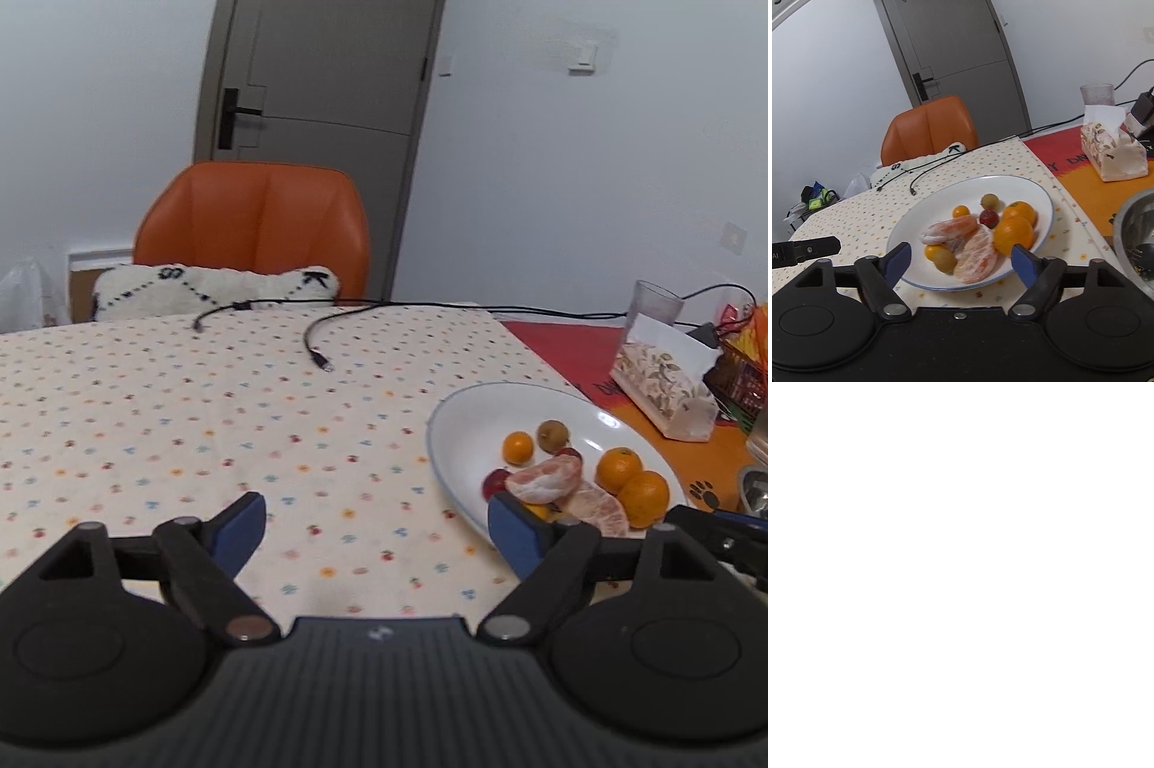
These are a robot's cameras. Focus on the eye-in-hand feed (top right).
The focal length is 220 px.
Q: Is the tissue box located at (1112, 153) less than 370 mm from the camera? (yes/no)
A: yes
Q: Compared with the white plate located at (1013, 185), is the steel bowl located at (1130, 218) farther from the camera? (yes/no)
A: no
Q: For my depth test, please say which of the red fruit located at (989, 218) and point (995, 46) is the farther object.
A: point (995, 46)
Q: Find the depth of point (804, 274). In mm, please.
A: 66
